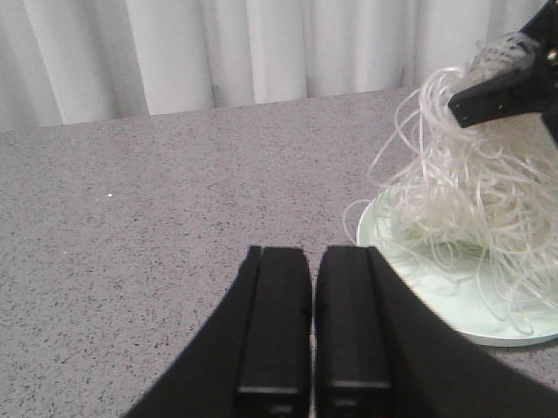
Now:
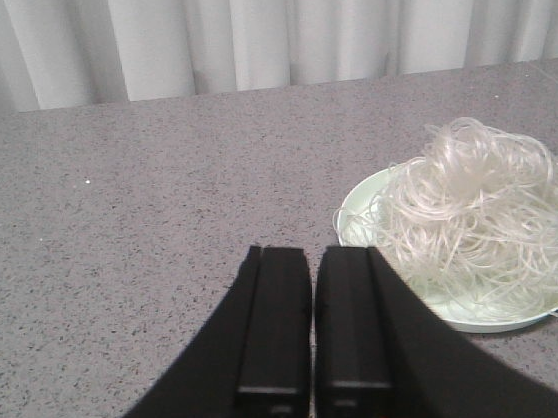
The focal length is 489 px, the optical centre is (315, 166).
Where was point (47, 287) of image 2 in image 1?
[71, 300]
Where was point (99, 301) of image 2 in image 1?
[122, 314]
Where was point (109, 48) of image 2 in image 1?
[130, 64]
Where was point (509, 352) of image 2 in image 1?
[534, 366]
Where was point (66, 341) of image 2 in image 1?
[90, 354]
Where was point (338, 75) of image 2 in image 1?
[355, 87]
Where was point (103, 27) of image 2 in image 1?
[124, 43]
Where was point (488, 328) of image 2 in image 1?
[511, 342]
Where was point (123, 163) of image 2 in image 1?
[144, 176]
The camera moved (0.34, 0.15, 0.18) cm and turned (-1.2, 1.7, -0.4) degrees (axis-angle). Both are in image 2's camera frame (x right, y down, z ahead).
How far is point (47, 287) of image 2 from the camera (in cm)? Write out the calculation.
Match in image 1: (71, 300)
Lens distortion: small
Without the rotation = (71, 300) rotated by (1.2, -1.7, 0.4) degrees = (53, 289)
Disparity in x = 53 - 47 = 6 px, too small to triangulate
Depth ≈ 36.7 cm
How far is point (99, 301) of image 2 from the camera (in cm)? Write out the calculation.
Match in image 1: (122, 314)
Lens distortion: small
Without the rotation = (122, 314) rotated by (1.2, -1.7, 0.4) degrees = (105, 303)
Disparity in x = 105 - 99 = 6 px, too small to triangulate
Depth ≈ 35.4 cm
